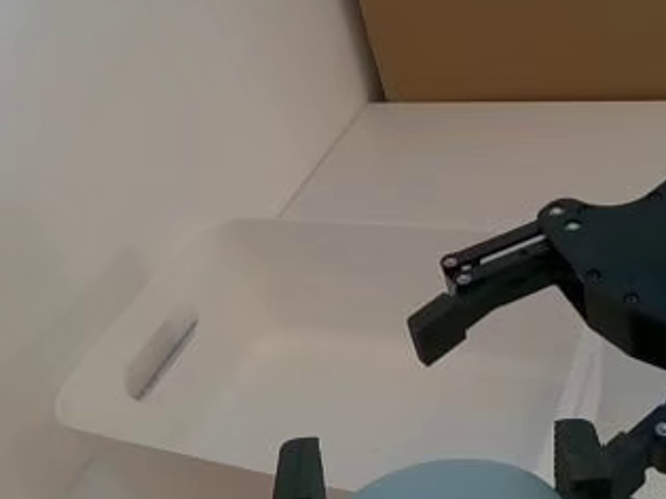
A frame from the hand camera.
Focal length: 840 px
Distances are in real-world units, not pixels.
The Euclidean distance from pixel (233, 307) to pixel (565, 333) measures 10 inches.
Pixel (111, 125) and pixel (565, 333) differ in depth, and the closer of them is pixel (565, 333).
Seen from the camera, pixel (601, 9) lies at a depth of 29 inches.
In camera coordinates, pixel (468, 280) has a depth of 11 inches.
